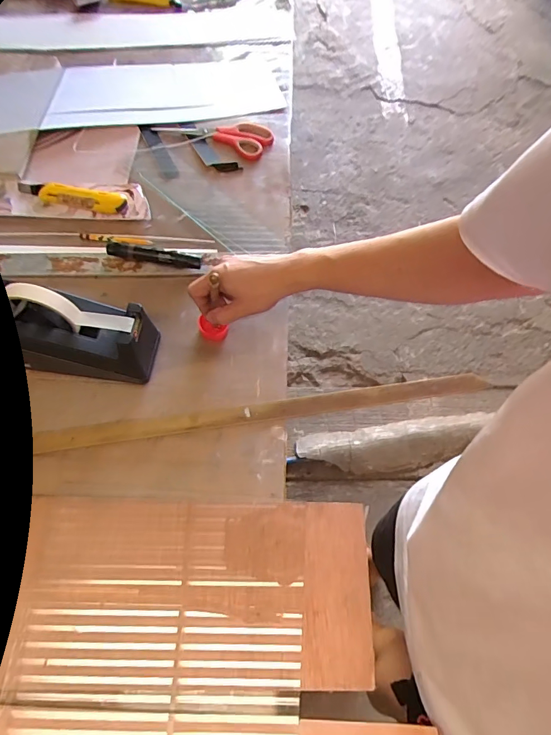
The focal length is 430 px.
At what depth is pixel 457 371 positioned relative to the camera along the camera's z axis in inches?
57.75

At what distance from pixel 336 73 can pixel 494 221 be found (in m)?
2.26

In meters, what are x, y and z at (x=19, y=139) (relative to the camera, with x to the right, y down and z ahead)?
(-0.407, -0.363, 0.688)

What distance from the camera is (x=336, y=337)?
4.902ft

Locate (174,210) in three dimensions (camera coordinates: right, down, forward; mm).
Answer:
(-157, -245, 676)

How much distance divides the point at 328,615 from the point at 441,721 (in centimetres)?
13.3

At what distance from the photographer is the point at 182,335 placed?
1.954 feet

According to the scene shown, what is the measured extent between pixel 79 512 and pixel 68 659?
155mm

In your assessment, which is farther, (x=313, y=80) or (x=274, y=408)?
(x=313, y=80)

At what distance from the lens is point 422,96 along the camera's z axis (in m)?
2.03

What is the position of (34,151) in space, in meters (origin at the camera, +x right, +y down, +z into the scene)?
(-0.382, -0.342, 0.686)

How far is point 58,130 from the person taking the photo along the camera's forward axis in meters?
0.71

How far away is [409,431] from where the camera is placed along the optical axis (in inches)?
52.74

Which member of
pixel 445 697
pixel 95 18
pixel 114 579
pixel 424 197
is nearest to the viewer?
pixel 445 697

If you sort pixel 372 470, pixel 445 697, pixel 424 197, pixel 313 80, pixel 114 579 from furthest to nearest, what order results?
pixel 313 80, pixel 424 197, pixel 372 470, pixel 114 579, pixel 445 697

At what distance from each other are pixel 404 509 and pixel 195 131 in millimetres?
691

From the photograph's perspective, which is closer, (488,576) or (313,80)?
(488,576)

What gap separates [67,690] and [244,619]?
0.20 metres

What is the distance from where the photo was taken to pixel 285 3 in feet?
3.08

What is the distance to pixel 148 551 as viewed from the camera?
0.52m

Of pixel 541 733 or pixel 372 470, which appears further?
pixel 372 470

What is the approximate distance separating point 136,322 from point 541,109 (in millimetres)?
2385

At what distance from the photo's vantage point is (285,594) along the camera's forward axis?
0.50 meters
